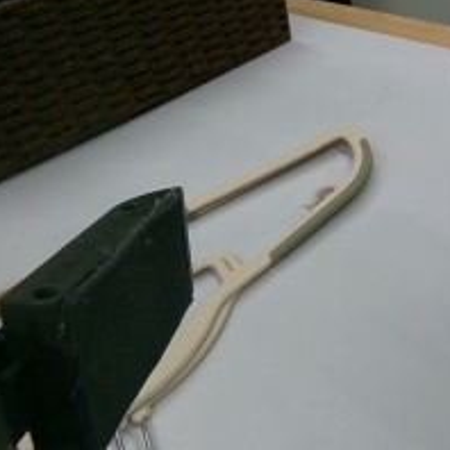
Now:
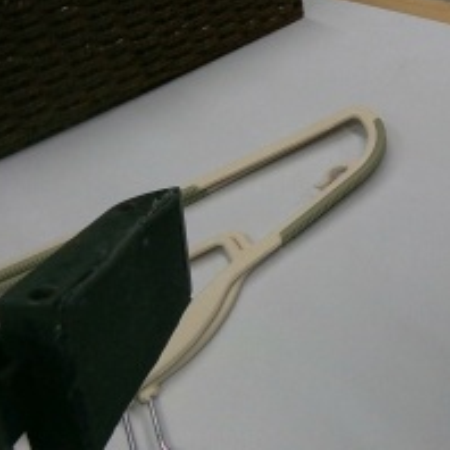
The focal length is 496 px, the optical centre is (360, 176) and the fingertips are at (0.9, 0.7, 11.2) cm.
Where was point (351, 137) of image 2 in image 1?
[338, 157]
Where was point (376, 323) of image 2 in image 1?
[365, 339]
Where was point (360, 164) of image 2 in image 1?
[347, 184]
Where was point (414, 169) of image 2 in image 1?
[401, 187]
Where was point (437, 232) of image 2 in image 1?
[424, 249]
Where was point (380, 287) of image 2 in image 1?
[369, 304]
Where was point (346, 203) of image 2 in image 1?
[334, 222]
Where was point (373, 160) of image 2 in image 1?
[360, 179]
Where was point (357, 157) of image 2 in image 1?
[344, 177]
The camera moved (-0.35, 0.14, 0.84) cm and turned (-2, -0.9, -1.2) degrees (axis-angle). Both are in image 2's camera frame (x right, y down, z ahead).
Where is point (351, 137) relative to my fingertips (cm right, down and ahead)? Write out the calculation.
In image 1: (338, 157)
Lens distortion: small
With the camera's turn undone = (338, 157) rotated by (2, 0.9, 1.2) degrees = (346, 139)
Parallax in x = 346 - 351 = -5 px, too small to triangulate
Depth ~ 36.4 cm
Right of the camera = (x - centre x) * depth / focal length = (351 - 360) * 36.4 / 496 = -0.7 cm
Down from the camera = (y - centre y) * depth / focal length = (137 - 176) * 36.4 / 496 = -2.9 cm
From the fingertips = (right, down, depth) - fingertips = (-0.7, -2.9, 36.4) - (0.9, 0.7, 11.2) = (-1.6, -3.6, 25.2) cm
Would the fingertips close on that exact spot? no
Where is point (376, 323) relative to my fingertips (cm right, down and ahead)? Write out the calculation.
In image 1: (365, 339)
Lens distortion: small
With the camera's turn undone = (365, 339) rotated by (2, 0.9, 1.2) degrees = (369, 320)
Parallax in x = 369 - 376 = -7 px, too small to triangulate
Depth ~ 24.0 cm
Right of the camera = (x - centre x) * depth / focal length = (376 - 360) * 24.0 / 496 = 0.8 cm
Down from the camera = (y - centre y) * depth / focal length = (323 - 176) * 24.0 / 496 = 7.1 cm
From the fingertips = (right, down, depth) - fingertips = (0.8, 7.1, 24.0) - (0.9, 0.7, 11.2) = (-0.1, 6.4, 12.8) cm
Would the fingertips close on that exact spot? no
